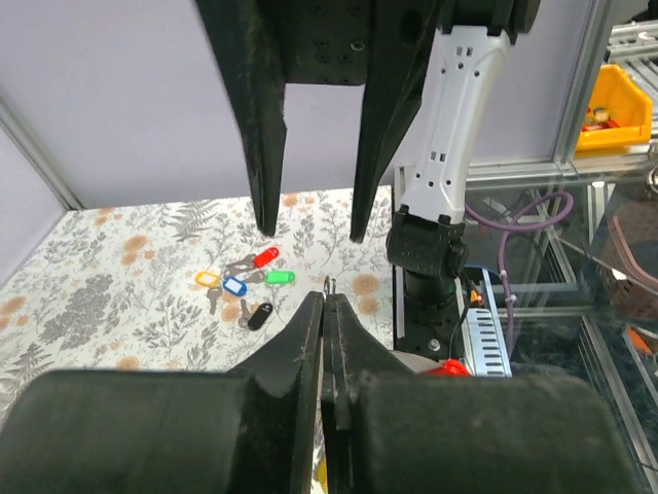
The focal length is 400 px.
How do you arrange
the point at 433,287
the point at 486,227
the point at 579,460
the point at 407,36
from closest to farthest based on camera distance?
the point at 579,460 < the point at 407,36 < the point at 433,287 < the point at 486,227

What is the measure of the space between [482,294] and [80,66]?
76.6cm

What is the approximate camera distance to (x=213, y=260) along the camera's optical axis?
681 millimetres

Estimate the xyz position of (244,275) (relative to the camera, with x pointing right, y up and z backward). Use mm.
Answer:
(-140, -37, -644)

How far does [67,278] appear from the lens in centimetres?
71.2

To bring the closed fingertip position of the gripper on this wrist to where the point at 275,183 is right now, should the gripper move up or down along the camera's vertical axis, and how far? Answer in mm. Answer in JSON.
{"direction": "up", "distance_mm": 47}

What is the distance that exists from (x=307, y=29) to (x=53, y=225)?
0.912 m

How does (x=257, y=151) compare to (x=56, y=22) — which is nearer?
(x=257, y=151)

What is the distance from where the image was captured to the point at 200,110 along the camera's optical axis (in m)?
0.730

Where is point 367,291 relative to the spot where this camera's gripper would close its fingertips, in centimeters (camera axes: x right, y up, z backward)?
(5.6, -3.8, -42.9)

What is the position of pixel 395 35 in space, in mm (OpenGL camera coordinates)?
(20, 69, -126)

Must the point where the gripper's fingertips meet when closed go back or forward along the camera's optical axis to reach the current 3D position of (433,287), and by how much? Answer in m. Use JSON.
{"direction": "forward", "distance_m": 0.350}

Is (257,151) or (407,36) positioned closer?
(407,36)

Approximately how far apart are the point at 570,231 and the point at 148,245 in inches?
28.22

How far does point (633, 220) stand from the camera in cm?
59.9

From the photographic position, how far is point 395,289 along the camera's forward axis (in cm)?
57.4

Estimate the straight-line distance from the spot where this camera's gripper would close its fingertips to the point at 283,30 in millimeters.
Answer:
111

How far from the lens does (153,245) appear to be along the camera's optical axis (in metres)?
0.736

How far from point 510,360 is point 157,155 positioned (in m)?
0.736

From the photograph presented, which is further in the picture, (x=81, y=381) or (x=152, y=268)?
(x=152, y=268)

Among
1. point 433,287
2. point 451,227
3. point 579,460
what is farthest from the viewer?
point 433,287

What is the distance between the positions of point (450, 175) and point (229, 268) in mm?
398

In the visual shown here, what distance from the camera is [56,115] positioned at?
30.11 inches

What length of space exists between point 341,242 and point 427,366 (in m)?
0.260

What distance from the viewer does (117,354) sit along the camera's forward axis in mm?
571

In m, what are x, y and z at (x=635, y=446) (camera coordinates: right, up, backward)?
(0.297, -0.189, -0.386)

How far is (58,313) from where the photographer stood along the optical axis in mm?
651
